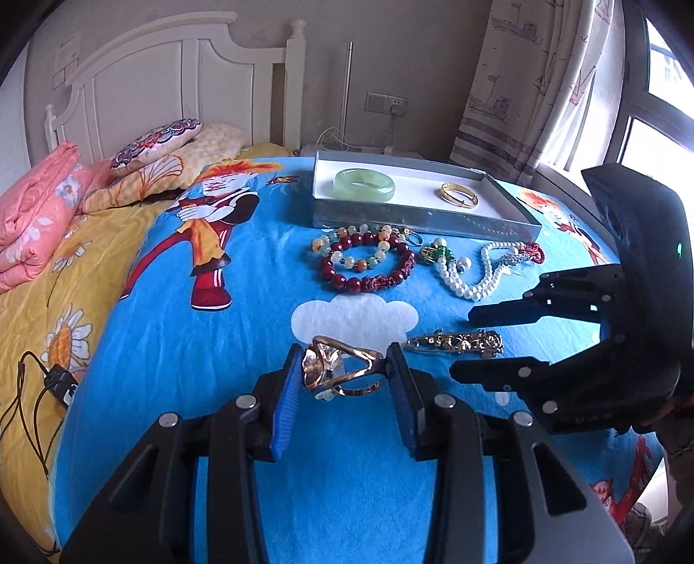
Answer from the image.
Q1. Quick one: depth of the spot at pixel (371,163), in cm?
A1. 37.9 cm.

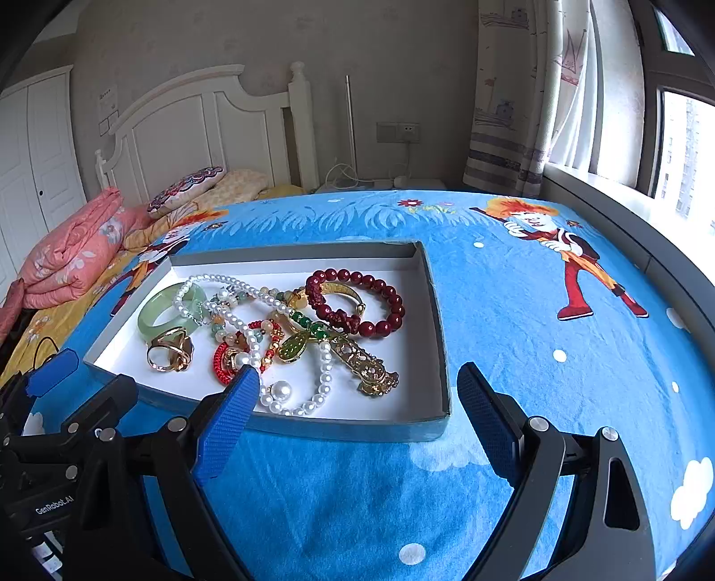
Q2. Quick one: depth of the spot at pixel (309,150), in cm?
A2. 102.4 cm.

